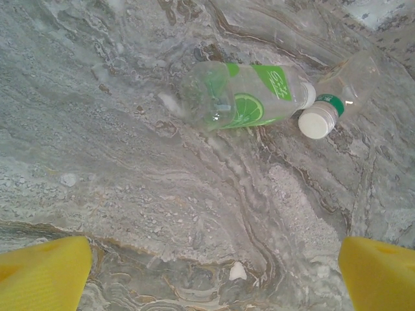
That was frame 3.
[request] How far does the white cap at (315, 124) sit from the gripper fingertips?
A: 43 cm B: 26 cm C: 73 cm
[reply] B
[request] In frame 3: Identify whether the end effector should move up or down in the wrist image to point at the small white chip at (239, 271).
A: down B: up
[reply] A
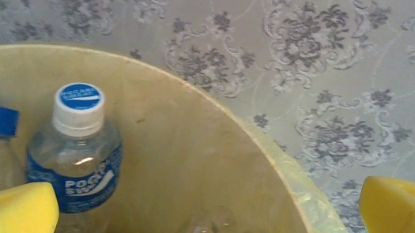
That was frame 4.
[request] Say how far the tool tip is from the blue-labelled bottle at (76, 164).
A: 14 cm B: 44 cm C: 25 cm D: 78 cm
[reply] A
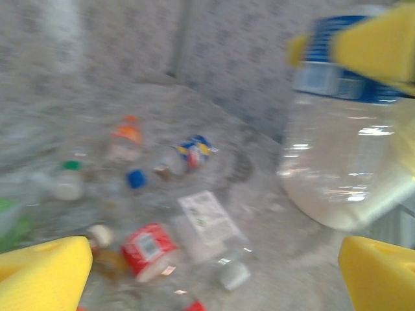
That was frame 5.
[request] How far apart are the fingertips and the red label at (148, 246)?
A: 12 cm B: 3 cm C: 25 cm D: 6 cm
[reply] C
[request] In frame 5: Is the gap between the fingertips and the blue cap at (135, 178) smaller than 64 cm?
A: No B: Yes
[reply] B
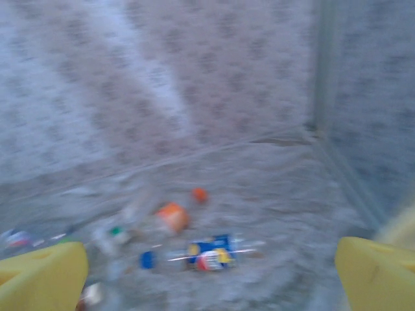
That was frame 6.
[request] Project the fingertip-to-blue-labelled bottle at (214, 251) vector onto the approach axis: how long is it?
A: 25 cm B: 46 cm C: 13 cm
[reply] A
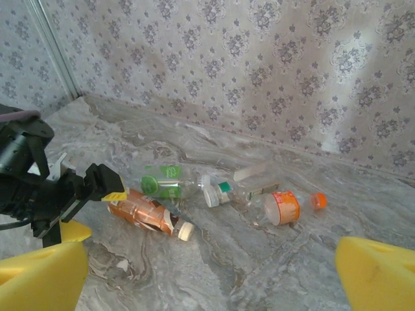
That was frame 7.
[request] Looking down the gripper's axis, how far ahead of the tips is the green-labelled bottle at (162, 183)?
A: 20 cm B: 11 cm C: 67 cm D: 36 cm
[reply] D
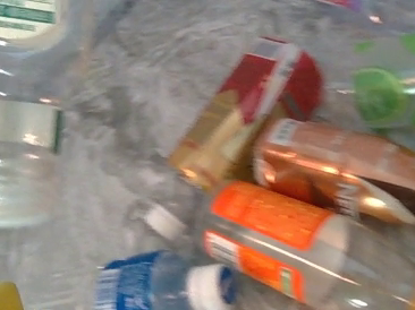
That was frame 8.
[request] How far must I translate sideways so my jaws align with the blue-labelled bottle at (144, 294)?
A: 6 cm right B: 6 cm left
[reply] B
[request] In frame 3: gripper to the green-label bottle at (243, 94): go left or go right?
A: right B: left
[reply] A
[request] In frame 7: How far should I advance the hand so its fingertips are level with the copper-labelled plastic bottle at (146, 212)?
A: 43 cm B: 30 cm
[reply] B
